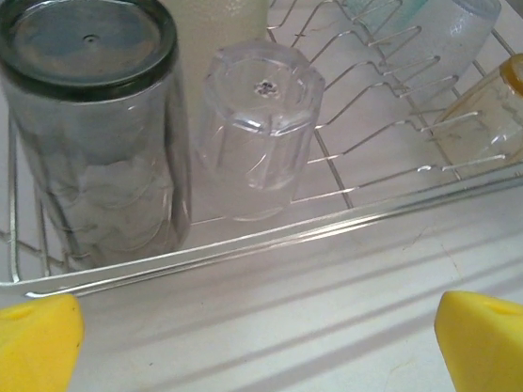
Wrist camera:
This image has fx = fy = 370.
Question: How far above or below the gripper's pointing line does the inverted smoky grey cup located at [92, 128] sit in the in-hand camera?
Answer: 3.2 cm up.

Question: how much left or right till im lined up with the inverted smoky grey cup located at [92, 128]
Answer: 5.5 cm to the left.

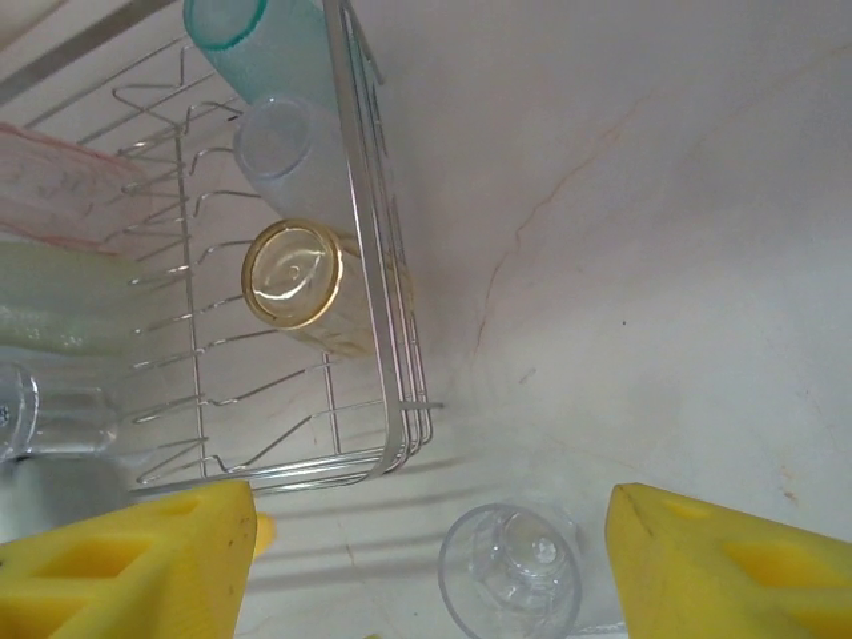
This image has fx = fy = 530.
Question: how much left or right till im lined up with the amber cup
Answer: 6.5 cm to the left.

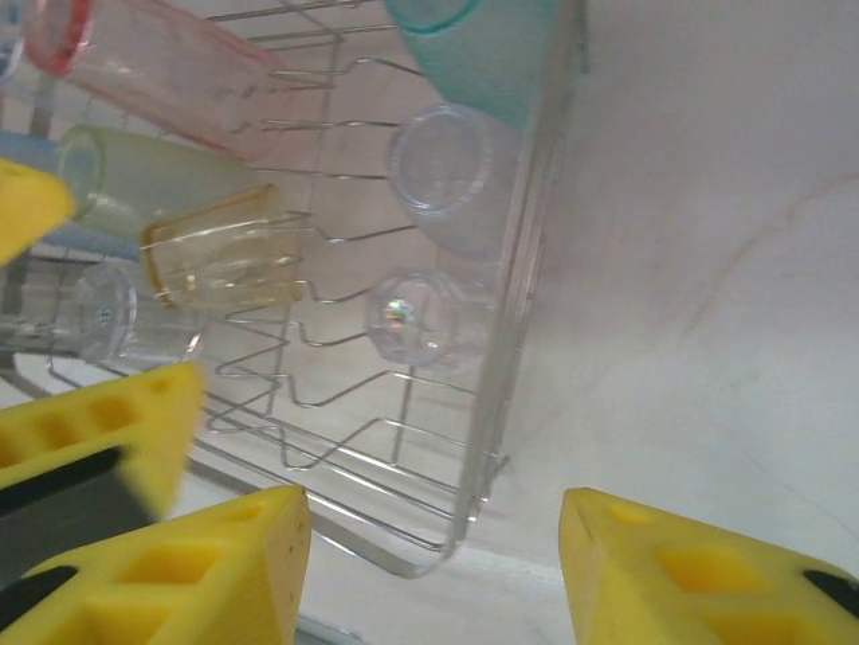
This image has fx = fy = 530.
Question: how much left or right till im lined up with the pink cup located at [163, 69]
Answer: 16.1 cm to the left.

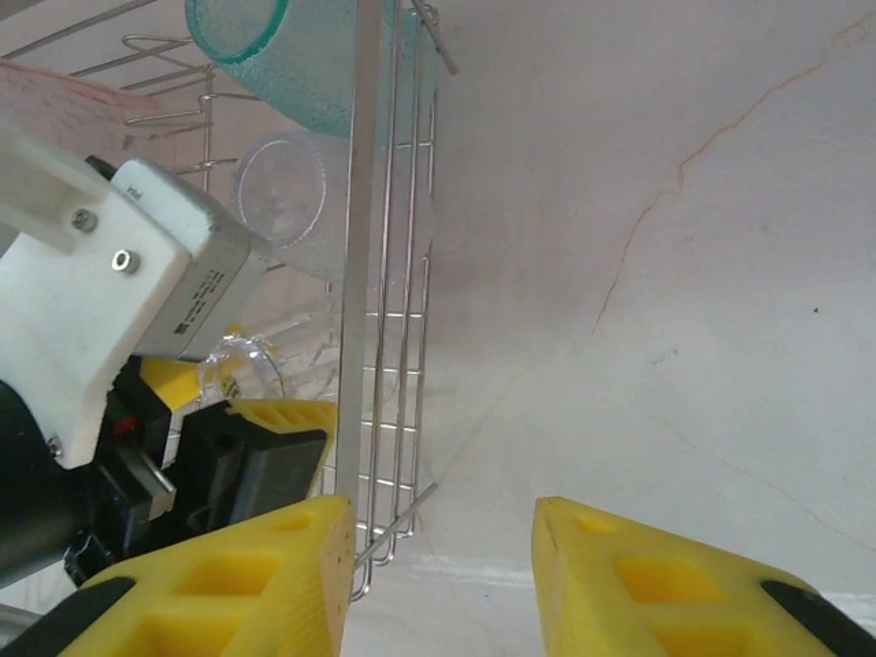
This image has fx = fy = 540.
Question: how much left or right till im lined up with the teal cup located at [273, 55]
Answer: 6.5 cm to the left.

